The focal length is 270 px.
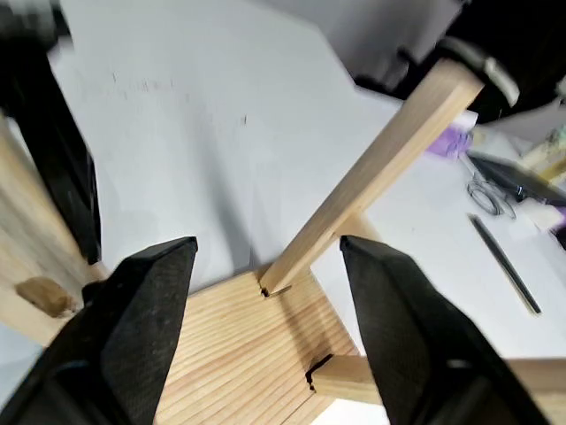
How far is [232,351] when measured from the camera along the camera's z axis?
212 millimetres

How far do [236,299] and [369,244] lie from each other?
0.171 metres

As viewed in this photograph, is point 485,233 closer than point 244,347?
No

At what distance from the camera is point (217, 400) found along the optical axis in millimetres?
191

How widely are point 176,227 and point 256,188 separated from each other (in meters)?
0.117

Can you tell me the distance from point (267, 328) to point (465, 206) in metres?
0.541

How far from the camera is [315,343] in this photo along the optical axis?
0.810 ft

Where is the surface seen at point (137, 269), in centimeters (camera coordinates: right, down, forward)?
(-3.6, 1.1, 6.9)

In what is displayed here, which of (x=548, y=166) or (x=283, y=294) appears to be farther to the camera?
(x=548, y=166)

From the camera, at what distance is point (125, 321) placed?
0.057 metres

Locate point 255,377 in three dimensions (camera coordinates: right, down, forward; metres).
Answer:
(-0.018, 0.117, 0.210)

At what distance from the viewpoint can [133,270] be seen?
6.8 cm

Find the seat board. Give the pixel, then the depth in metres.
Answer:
(240,353), 0.214 metres

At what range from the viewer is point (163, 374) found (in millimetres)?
76

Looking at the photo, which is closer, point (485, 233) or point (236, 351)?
point (236, 351)

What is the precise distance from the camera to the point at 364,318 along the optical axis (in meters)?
0.083

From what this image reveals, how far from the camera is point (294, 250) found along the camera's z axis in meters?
0.217

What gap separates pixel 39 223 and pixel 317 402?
22.6 cm
